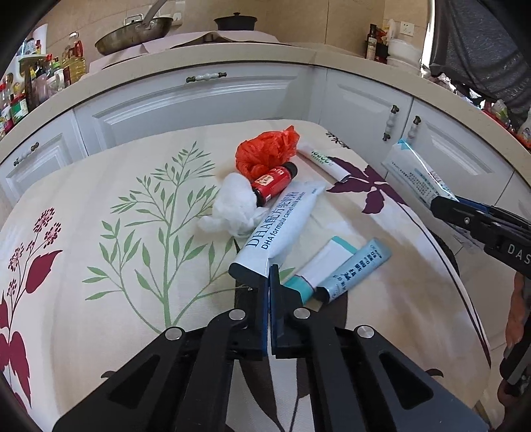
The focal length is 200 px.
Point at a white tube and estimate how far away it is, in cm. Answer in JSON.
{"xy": [268, 246], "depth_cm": 12.4}
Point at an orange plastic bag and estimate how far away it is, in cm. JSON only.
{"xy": [271, 149], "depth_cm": 20.0}
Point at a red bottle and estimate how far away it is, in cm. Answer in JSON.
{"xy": [271, 183], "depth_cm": 18.5}
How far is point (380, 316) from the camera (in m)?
0.12
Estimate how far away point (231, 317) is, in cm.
7.5
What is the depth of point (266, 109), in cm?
63.9
